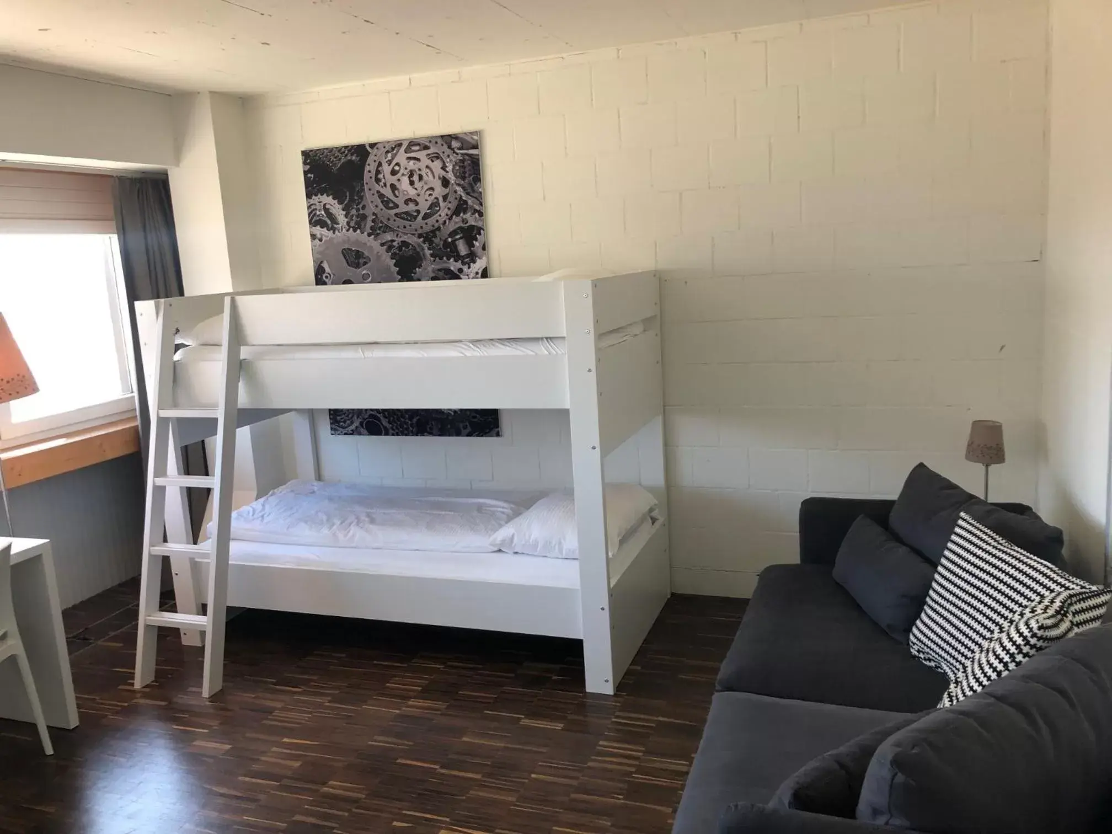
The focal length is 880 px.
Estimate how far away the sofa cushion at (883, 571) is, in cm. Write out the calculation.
Edges: (839, 547), (922, 610)
True span ≈ 30.1 cm
Apparent span = √((922 - 839)² + (610 - 547)²) = 104 px
Depth = focal length · true span / apparent span = 880 · 30.1 / 104 = 254.7 cm
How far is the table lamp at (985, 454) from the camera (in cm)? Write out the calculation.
Edges: (984, 419), (984, 500)
True span ≈ 27.9 cm
Apparent span = 500 - 419 = 81 px
Depth = focal length · true span / apparent span = 880 · 27.9 / 81 = 303.1 cm
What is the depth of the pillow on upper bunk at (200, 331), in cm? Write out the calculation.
Edges: (175, 336), (222, 336)
True span ≈ 18.6 cm
Apparent span = 222 - 175 = 47 px
Depth = focal length · true span / apparent span = 880 · 18.6 / 47 = 348.3 cm
